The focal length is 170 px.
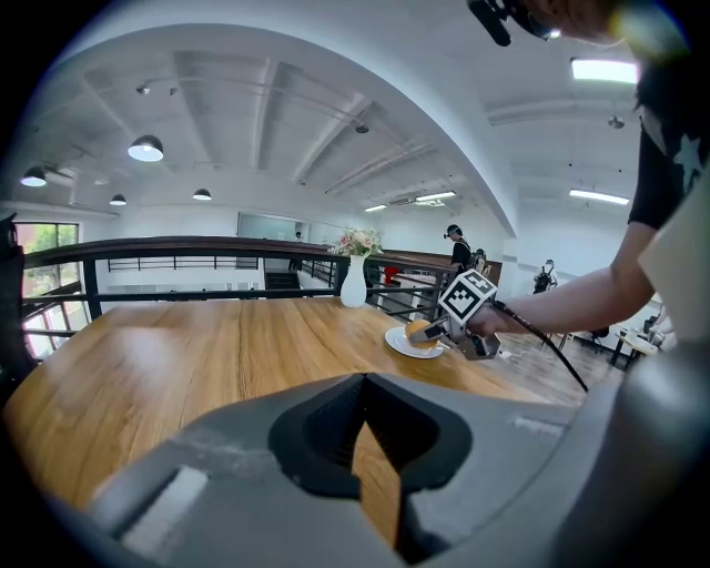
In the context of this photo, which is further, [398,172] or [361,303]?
[398,172]

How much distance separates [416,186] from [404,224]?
1459 mm

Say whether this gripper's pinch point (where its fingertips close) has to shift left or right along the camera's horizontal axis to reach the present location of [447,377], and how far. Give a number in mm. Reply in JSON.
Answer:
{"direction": "right", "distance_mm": 173}

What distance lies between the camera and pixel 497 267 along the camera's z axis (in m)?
3.754

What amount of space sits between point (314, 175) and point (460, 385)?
6114mm

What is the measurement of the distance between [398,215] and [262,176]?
4.923m

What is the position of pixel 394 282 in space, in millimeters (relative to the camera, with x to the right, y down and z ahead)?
(537, -67, 2475)

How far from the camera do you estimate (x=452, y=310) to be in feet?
0.949

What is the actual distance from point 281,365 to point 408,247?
5639 millimetres

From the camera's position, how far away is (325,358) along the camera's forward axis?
322mm

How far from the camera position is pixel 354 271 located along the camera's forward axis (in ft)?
2.093

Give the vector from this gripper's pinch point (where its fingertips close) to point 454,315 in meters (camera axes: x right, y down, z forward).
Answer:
(0.170, 0.000, 0.176)

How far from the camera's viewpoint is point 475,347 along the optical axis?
0.278m

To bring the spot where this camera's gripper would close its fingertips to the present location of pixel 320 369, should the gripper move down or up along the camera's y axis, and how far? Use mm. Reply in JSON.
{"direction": "down", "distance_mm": 101}

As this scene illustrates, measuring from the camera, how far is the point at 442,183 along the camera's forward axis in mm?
3727

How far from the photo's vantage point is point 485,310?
10.58 inches

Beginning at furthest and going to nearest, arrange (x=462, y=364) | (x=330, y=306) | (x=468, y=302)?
(x=330, y=306) > (x=462, y=364) > (x=468, y=302)

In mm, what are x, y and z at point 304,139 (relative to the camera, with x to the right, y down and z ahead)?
(-1291, -3542, 3150)

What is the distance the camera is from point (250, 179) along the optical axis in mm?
4401

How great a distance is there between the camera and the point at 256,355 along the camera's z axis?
290mm

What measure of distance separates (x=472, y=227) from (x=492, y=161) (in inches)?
106.36

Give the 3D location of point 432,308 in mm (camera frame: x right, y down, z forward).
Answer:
(789, 238, 1708)

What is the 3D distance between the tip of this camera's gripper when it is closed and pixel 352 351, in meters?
0.271

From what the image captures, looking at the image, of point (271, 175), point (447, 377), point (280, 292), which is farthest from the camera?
point (271, 175)

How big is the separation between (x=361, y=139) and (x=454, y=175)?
7.547 ft

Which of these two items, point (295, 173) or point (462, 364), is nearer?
point (462, 364)

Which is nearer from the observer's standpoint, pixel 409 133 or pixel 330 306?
pixel 330 306
